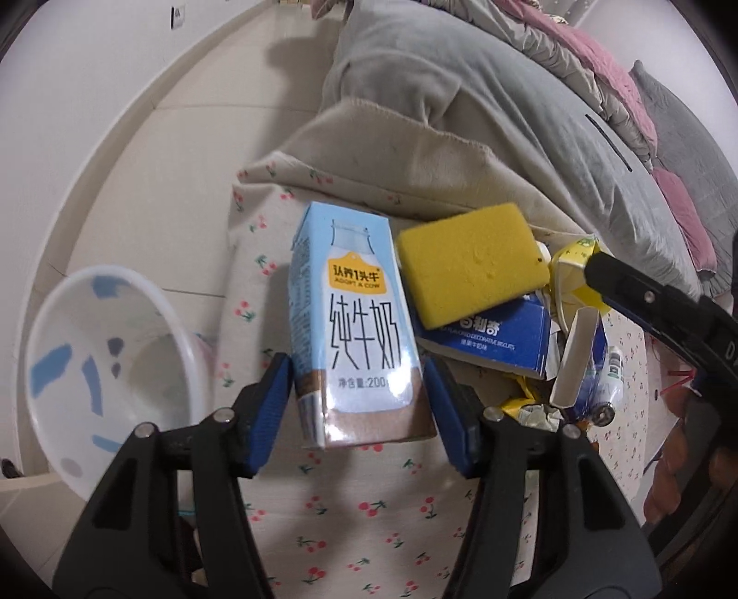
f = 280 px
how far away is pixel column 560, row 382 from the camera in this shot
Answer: Roughly 6 in.
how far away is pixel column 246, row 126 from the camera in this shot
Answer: Roughly 25 in.
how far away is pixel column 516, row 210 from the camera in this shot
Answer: Roughly 6 in.
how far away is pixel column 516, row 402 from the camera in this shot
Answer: Roughly 7 in.
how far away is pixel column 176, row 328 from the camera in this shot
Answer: Roughly 6 in.
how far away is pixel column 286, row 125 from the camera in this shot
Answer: Roughly 26 in.
